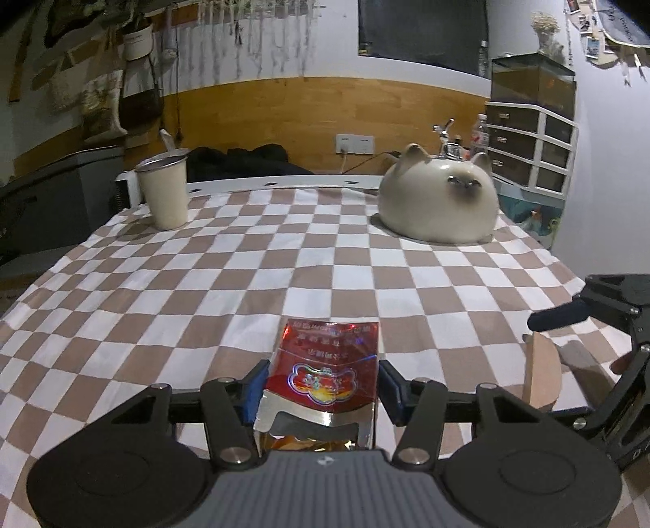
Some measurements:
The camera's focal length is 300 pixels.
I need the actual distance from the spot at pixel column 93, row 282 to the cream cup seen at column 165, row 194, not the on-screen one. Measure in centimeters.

I get 17.2 cm.

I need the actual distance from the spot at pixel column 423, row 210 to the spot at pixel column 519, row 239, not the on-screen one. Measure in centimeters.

I get 16.8 cm.

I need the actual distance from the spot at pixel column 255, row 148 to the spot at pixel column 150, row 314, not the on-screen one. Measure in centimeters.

I get 117.3 cm.

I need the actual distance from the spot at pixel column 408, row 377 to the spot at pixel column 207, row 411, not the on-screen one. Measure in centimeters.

I get 14.1 cm.

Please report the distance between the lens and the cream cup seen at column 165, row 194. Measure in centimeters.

Looks like 38.6 cm.

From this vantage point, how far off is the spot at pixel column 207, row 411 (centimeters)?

Approximately 7.9 cm.

